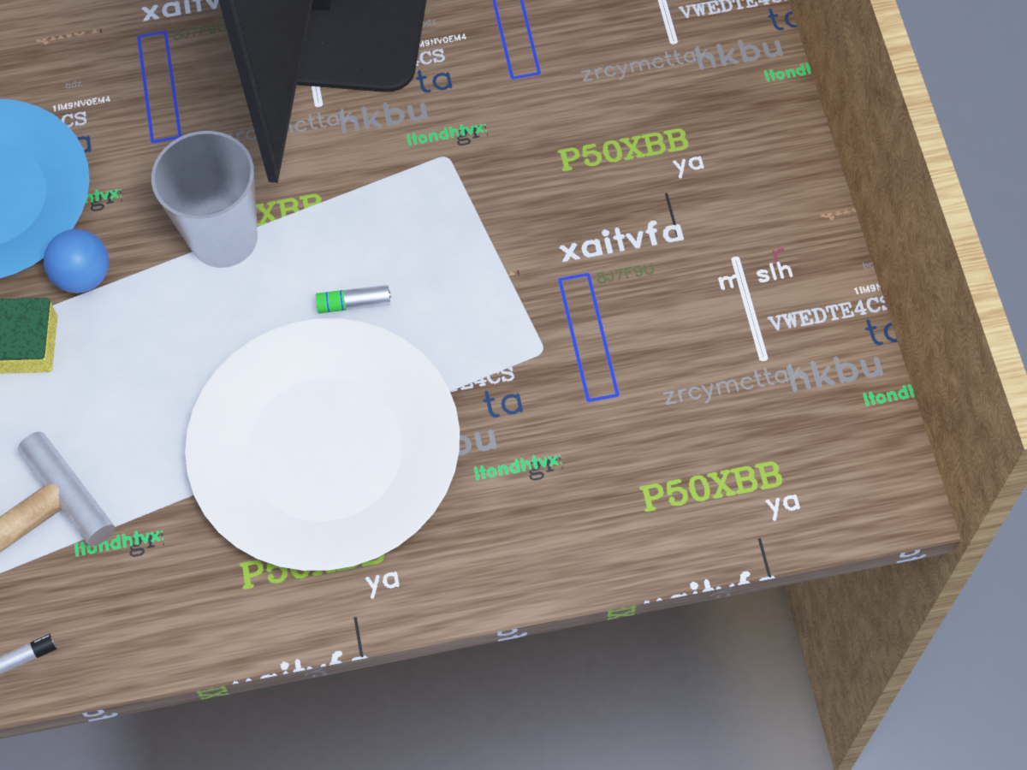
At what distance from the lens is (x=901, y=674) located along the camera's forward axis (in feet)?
6.125

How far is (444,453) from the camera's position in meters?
1.558

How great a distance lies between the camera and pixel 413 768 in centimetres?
226.5

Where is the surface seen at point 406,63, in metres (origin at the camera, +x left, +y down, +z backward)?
(0.101, -0.304, -1.738)

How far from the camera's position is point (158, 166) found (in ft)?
5.187

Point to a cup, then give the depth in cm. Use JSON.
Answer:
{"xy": [209, 188], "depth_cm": 165.3}

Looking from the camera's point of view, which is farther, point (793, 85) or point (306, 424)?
point (793, 85)

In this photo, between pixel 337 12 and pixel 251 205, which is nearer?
pixel 251 205

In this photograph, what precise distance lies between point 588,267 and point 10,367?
0.518 metres

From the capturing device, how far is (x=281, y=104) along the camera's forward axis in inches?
60.53

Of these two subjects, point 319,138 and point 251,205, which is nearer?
point 251,205

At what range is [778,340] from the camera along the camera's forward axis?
5.305ft

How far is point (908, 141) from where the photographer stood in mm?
1473

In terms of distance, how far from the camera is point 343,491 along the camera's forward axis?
61.43 inches

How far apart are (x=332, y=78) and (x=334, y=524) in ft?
1.470

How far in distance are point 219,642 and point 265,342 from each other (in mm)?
268

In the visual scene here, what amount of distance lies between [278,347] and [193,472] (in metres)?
0.136

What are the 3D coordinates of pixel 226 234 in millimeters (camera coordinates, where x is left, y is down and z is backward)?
(250, -131, -1596)

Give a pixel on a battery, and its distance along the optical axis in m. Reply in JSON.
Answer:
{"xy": [353, 299], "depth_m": 1.624}
